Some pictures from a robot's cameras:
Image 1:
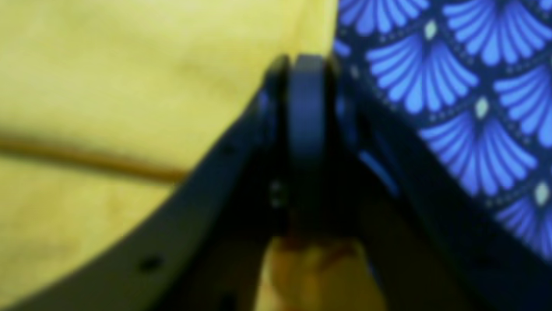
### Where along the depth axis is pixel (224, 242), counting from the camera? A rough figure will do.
~3 inches

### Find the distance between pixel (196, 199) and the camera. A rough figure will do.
~3 inches

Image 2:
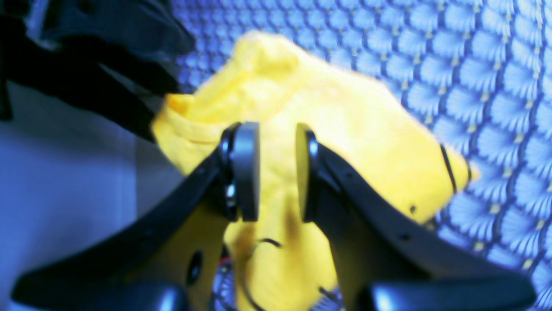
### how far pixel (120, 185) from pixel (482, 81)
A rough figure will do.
~59 inches

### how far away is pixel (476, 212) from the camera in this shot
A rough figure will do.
~6 inches

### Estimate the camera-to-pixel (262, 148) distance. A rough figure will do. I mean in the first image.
~3 inches

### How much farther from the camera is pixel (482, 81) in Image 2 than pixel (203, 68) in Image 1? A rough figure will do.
2 inches

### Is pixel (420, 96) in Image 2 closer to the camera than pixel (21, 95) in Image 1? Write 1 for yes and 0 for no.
0

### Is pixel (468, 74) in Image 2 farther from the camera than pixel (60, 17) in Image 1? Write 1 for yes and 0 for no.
1

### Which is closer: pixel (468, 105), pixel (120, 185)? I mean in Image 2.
pixel (468, 105)

